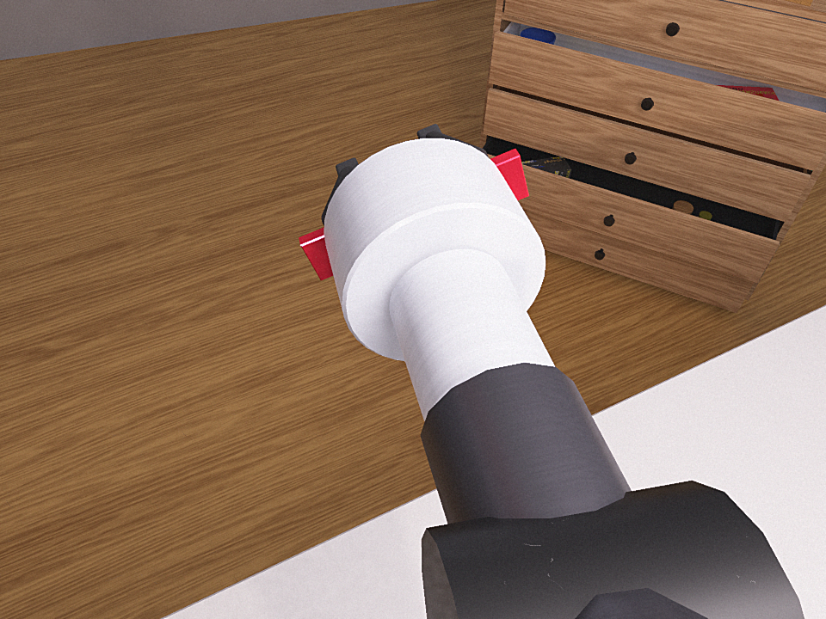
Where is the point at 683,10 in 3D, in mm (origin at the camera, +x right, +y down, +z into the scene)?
(561, -619, 1472)

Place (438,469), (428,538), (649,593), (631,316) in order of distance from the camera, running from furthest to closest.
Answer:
(631,316) → (438,469) → (428,538) → (649,593)

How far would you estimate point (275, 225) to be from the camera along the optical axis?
80.78 inches

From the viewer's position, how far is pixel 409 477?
1531mm

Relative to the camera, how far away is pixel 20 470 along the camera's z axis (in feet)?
4.974

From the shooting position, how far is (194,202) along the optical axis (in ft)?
6.921

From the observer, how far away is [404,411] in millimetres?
1642

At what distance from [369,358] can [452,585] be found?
5.233 ft

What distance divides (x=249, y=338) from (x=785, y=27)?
1.361 m

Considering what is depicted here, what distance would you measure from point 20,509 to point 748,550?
161.1 cm

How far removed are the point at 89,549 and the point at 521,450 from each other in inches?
57.49

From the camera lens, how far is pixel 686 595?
150mm

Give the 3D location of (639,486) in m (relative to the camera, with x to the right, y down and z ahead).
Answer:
(0.180, 0.140, 0.563)

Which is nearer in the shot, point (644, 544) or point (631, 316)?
point (644, 544)

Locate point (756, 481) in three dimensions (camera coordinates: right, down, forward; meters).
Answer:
(0.275, 0.138, 0.569)

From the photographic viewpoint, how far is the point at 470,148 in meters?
0.273

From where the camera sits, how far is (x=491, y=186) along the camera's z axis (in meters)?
0.254

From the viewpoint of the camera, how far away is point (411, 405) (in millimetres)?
1654

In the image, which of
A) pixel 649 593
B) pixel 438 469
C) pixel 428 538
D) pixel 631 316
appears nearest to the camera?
pixel 649 593

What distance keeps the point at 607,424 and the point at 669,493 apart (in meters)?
0.437

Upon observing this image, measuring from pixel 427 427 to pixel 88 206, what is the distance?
2.129 m

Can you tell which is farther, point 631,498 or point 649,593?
point 631,498

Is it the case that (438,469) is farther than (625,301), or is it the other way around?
(625,301)
